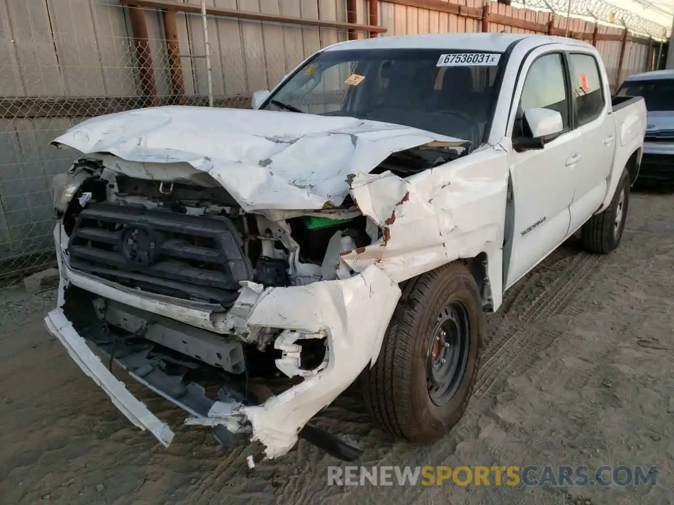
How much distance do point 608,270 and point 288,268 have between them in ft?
13.6

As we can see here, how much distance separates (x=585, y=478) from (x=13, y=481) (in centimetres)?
272

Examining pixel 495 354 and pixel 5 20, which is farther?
pixel 5 20

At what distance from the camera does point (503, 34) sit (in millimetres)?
3688

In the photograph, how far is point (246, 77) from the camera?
6488 millimetres

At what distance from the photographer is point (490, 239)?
9.14ft

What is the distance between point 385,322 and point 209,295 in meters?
0.73

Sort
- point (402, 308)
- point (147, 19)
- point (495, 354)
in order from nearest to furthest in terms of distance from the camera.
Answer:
1. point (402, 308)
2. point (495, 354)
3. point (147, 19)

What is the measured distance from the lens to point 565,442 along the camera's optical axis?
108 inches

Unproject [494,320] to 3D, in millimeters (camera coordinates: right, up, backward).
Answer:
(1222, -528, -4094)

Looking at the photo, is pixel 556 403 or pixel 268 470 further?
pixel 556 403

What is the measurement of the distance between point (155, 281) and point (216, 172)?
2.07 ft

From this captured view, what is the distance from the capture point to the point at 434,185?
232cm

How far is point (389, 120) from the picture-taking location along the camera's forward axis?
11.0 ft

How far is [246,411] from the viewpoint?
6.24 feet

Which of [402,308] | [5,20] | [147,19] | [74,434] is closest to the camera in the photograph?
[402,308]

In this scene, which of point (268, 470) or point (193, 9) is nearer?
point (268, 470)

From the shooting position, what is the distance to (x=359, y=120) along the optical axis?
2.91 m

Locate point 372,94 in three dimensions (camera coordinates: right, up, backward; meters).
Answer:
(0.24, 1.08, -3.60)

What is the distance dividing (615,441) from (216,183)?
238cm

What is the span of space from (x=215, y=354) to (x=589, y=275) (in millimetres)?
4050

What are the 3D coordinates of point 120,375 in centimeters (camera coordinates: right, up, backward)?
(-117, -67, -285)

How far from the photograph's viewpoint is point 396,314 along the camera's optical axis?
2.35m
